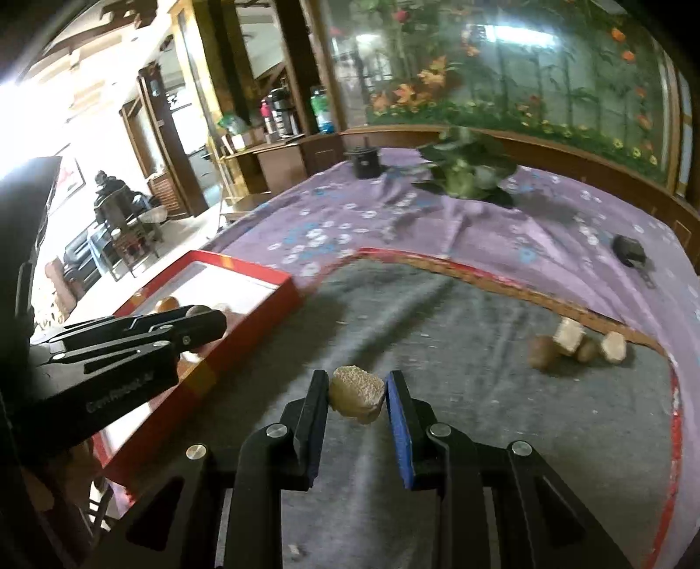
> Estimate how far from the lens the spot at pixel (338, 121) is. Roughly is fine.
about 1.2 metres
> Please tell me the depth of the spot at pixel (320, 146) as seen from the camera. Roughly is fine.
about 1.3 metres
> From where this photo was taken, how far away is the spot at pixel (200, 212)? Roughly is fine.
about 3.2 metres
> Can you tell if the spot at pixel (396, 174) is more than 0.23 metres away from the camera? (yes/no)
yes
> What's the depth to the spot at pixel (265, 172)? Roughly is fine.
about 1.6 metres
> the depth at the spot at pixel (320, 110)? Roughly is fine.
about 1.2 metres
